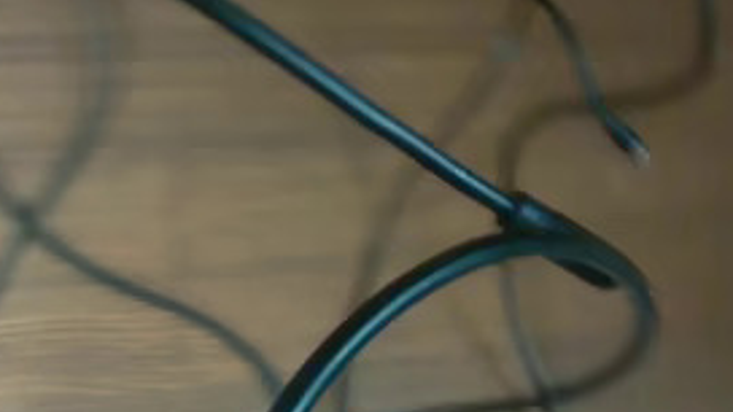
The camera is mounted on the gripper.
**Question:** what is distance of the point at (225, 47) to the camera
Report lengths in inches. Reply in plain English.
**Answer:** Close to 16.0 in.

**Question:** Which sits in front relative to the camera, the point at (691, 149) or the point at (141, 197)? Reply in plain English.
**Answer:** The nearer one is the point at (141, 197).

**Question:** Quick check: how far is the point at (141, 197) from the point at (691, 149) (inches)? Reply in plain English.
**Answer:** The distance is about 10.9 in.

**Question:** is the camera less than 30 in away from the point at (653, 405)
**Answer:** yes

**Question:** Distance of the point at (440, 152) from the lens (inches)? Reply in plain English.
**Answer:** 16.8 in or so.

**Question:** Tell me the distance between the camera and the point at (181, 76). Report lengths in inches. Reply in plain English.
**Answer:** The depth is 15.6 in.

